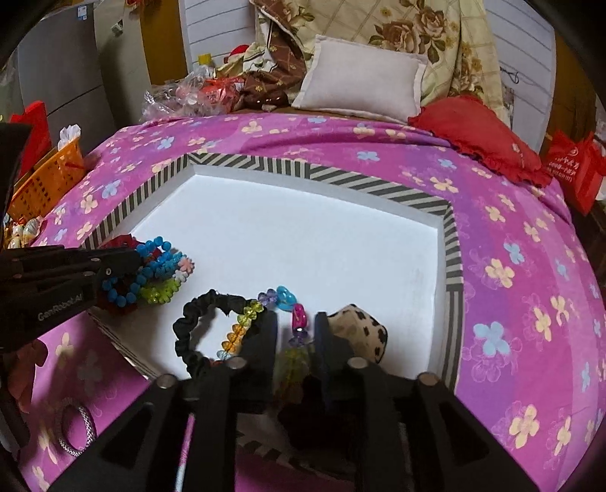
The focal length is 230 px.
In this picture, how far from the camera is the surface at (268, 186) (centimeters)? I'd estimate 25.6 cm.
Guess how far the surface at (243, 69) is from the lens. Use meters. Approximately 0.630 m.
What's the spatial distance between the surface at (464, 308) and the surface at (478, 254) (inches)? They're about 4.7 in apart.
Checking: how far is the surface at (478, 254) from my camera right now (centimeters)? The camera is 18.2 cm from the surface at (478, 254).
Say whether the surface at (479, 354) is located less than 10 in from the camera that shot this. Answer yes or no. Yes
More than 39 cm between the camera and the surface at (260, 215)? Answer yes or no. No
